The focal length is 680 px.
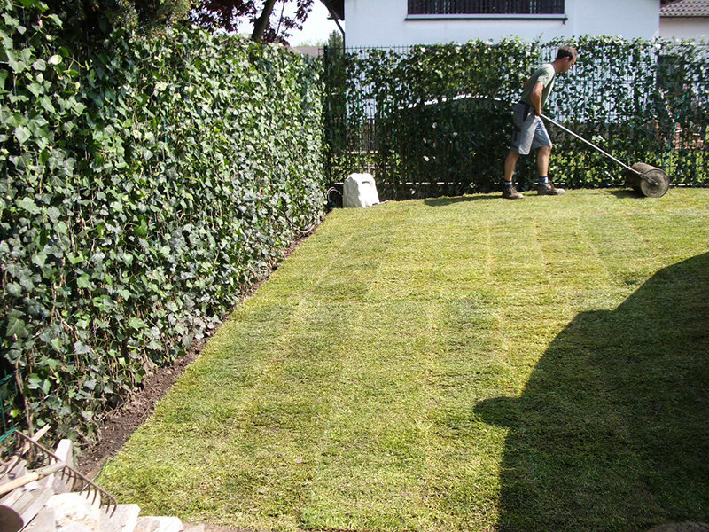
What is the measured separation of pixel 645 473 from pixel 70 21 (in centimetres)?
391

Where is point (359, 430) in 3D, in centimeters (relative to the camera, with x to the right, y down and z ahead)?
(3, 102, 421)

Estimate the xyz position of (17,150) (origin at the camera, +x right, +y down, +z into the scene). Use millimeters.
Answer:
(-1652, -567, 3342)

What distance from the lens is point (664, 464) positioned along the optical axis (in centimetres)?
363

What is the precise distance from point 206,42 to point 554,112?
6858mm

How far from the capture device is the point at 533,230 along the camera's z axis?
8.47 m

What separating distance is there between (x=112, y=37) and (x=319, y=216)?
6065 millimetres

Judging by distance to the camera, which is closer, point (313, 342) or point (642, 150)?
point (313, 342)

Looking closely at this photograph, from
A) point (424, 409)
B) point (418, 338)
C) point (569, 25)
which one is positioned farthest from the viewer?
point (569, 25)

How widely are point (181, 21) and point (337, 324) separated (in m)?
3.01

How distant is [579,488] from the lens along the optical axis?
350 cm

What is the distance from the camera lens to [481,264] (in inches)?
287

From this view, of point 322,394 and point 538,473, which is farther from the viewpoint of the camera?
point 322,394

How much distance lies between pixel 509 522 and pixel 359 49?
9326mm

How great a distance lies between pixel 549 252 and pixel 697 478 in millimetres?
4247

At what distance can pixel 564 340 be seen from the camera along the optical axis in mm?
5312

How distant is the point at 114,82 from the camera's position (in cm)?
424

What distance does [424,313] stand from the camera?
19.9 ft

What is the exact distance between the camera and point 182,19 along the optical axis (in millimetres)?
5238

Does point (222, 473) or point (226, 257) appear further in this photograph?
point (226, 257)

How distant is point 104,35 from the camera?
13.4 feet

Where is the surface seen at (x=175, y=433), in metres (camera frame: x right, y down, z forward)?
(-1.13, 1.06, 4.33)

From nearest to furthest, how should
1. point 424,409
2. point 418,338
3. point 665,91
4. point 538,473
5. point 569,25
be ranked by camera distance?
point 538,473 < point 424,409 < point 418,338 < point 665,91 < point 569,25
